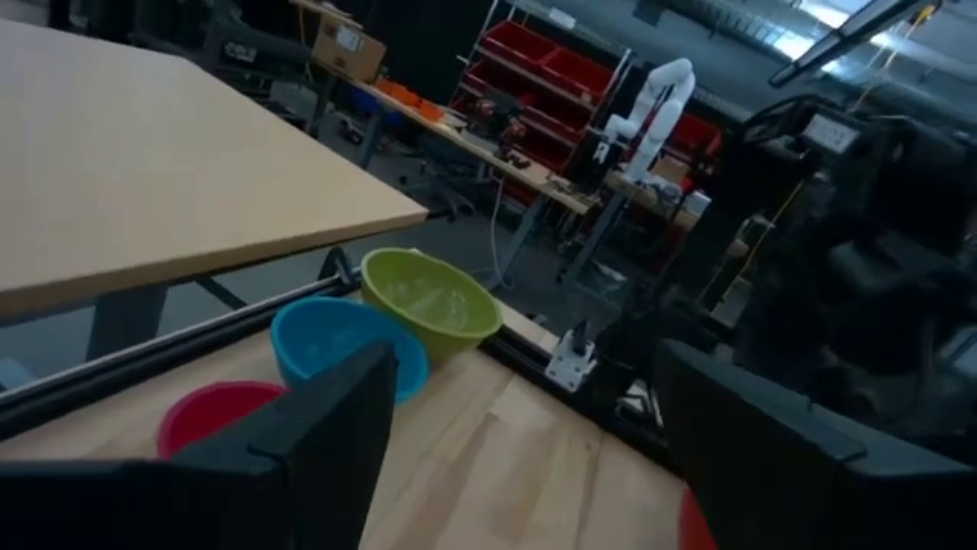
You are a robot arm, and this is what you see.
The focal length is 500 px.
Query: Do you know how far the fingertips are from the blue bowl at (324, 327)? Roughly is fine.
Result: 44cm
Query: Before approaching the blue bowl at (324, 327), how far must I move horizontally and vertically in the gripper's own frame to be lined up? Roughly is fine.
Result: 18cm to the left, 16cm down
